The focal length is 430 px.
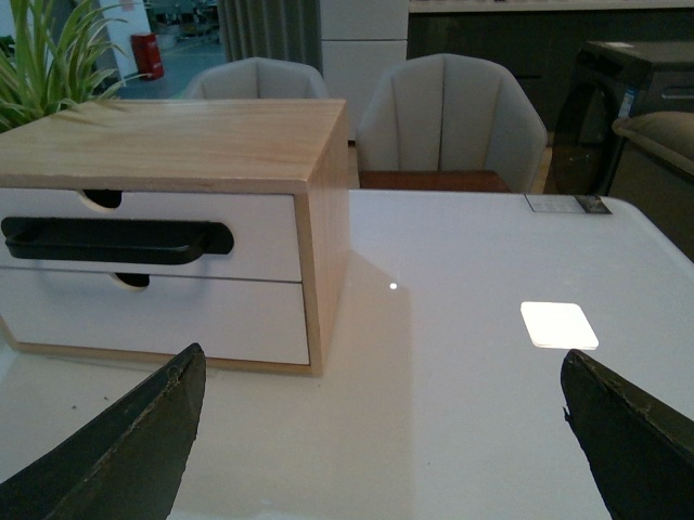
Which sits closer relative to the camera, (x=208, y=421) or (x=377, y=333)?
(x=208, y=421)

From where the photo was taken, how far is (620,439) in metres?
0.080

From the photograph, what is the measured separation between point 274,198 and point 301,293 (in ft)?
0.292

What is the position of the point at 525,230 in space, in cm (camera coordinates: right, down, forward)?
(29.6, -5.8, 71.4)

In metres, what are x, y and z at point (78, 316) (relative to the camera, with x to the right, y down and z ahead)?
(-0.265, 0.051, 0.423)

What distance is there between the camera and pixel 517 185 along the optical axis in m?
1.117

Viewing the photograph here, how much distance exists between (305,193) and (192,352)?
0.242 metres

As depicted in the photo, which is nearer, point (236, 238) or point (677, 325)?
point (236, 238)

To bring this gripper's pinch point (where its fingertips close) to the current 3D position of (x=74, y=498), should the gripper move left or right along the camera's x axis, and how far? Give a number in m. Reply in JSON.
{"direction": "left", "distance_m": 0.045}

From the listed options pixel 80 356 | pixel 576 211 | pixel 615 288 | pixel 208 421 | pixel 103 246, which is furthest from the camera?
pixel 576 211

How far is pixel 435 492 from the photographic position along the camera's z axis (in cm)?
34.9

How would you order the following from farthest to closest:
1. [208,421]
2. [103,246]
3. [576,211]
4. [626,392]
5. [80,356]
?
1. [576,211]
2. [80,356]
3. [208,421]
4. [103,246]
5. [626,392]

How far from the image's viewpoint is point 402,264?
0.626 metres

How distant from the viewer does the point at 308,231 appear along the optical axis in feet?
1.116

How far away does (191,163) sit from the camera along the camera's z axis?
0.353 m

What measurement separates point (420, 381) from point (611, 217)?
20.97 inches

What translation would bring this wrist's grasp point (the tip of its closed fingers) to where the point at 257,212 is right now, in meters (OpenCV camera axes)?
(-0.078, -0.063, 0.236)

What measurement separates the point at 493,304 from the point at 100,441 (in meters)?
0.532

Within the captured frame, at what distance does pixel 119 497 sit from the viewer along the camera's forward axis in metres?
0.068

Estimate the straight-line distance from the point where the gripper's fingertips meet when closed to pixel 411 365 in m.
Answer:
0.376

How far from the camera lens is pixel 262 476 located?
14.21 inches

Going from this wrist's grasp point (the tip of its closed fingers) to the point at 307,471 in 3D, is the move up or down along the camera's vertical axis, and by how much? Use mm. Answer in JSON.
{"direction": "down", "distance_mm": 153}

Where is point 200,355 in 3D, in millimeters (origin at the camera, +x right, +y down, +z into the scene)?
(-34, 21, 99)

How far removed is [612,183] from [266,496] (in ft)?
5.740

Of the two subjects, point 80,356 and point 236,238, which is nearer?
point 236,238

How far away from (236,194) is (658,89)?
1677mm

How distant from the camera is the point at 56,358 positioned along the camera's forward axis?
465 mm
